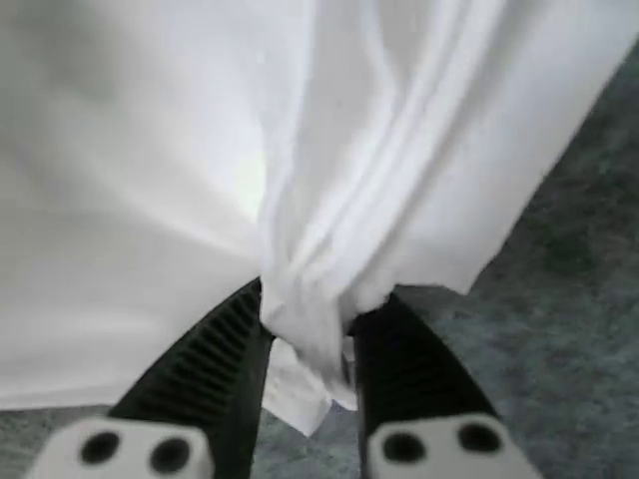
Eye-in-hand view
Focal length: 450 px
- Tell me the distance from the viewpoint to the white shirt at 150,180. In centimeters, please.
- about 10.7 centimeters
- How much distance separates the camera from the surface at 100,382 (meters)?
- about 0.150 meters
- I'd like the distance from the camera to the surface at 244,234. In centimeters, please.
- about 11.1 centimeters
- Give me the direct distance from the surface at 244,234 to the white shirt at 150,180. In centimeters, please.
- about 2.5 centimeters
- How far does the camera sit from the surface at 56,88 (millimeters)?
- about 96 millimeters
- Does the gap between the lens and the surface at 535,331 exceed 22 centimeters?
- no
